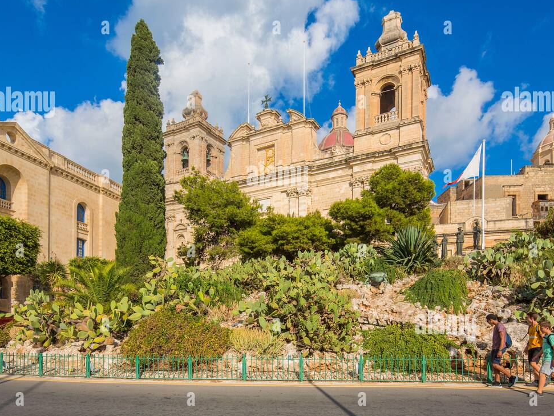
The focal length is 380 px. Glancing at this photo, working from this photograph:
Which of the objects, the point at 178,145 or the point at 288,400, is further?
the point at 178,145

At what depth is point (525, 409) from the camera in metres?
6.61

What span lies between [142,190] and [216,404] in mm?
14858

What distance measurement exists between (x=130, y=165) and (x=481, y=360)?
17.9 metres

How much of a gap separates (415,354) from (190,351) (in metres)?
5.78

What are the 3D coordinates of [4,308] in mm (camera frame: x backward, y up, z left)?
(-28919, -7579, 20513)

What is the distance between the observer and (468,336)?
420 inches

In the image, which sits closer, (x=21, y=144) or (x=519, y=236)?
(x=519, y=236)

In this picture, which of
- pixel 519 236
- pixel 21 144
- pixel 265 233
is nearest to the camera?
pixel 519 236

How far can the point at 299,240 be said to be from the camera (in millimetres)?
22478

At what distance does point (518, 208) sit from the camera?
42.3 meters

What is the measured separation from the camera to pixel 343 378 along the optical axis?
9.00m

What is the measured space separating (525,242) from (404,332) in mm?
7561

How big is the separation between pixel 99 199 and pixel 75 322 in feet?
103

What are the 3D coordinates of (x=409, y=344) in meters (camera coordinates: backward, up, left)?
(-10.26, -3.63, -3.54)

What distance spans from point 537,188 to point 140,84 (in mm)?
42616

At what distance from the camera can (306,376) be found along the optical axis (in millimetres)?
9159

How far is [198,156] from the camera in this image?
45.6 metres

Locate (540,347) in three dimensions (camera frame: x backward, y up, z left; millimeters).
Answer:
(-7817, -2826, -5366)

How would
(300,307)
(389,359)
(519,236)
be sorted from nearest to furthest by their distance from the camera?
(389,359)
(300,307)
(519,236)

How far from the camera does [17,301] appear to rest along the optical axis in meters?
30.3

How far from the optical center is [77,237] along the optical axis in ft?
122

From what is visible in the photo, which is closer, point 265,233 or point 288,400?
point 288,400
